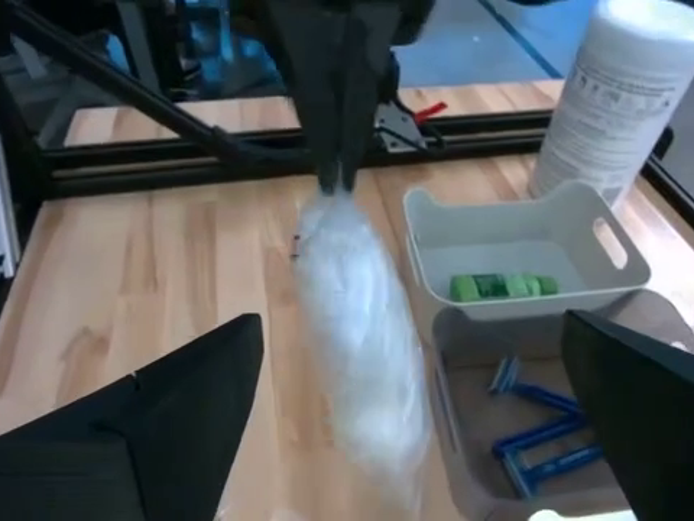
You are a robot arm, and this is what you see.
Prompt: Along the optical axis, what's the offset from pixel (x=165, y=439) to pixel (x=304, y=71) in inches? Round it.
Response: 3

Prompt: Of pixel (x=93, y=226) and pixel (x=587, y=112), which one is farther from the camera?
Response: pixel (x=93, y=226)

Prompt: Nearer to camera: pixel (x=268, y=157), or pixel (x=339, y=164)?
Response: pixel (x=339, y=164)

Prompt: how far apart pixel (x=93, y=226) and pixel (x=339, y=164)
Give it in inches. Round it.
Response: 18

Prompt: In three-dimensional space, how far apart are pixel (x=0, y=119) and pixel (x=587, y=112) in inches? Round it.
Response: 22

Prompt: If you stretched a string from pixel (x=304, y=71) straight to pixel (x=268, y=157), how long would it be in inches? Round it.
Response: 17

Prompt: Find the distance between pixel (x=0, y=119) and the camera. Give it in inches. Round it.
Response: 18

